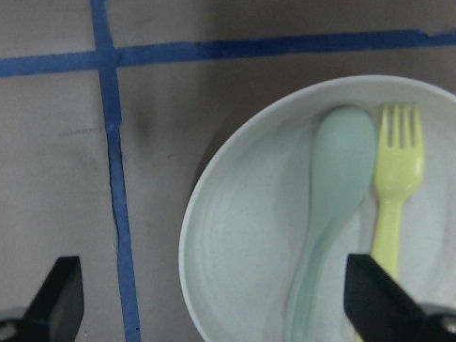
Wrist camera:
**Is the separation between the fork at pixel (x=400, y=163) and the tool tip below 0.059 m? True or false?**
false

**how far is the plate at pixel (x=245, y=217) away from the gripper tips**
~10.9 cm

